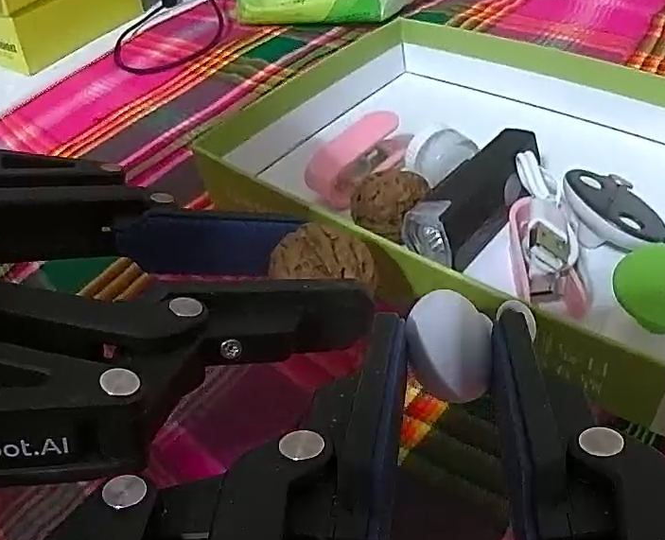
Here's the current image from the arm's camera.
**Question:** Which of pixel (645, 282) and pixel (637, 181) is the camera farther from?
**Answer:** Pixel (637, 181).

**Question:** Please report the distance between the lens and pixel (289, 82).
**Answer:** 268 mm.

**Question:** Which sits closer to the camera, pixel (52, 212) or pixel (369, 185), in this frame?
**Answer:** Pixel (52, 212).

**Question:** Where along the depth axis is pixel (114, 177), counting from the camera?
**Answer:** 171 mm.

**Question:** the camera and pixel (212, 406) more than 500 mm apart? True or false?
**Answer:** False.

